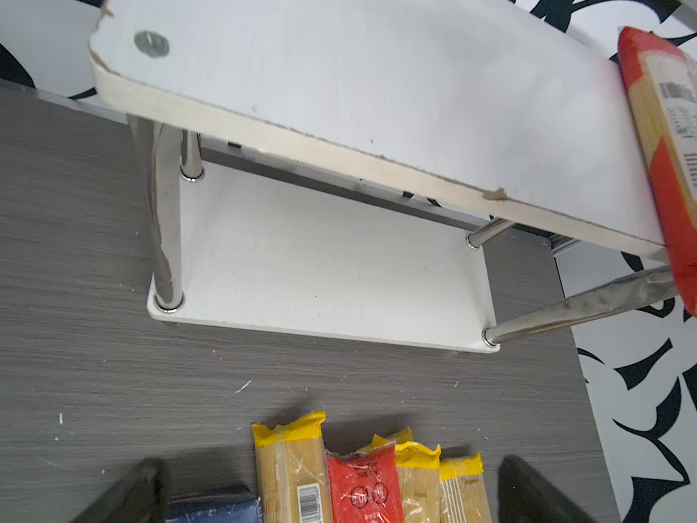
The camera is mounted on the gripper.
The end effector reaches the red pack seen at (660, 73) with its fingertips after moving 28.0 centimeters to the right, 10.8 centimeters up and 26.7 centimeters forward.
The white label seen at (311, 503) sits 32.6 centimeters from the gripper's fingertips.
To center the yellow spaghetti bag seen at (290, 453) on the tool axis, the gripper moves 4.0 centimeters to the left and 24.9 centimeters down.
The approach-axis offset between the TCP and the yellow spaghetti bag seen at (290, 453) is 20.5 centimeters.
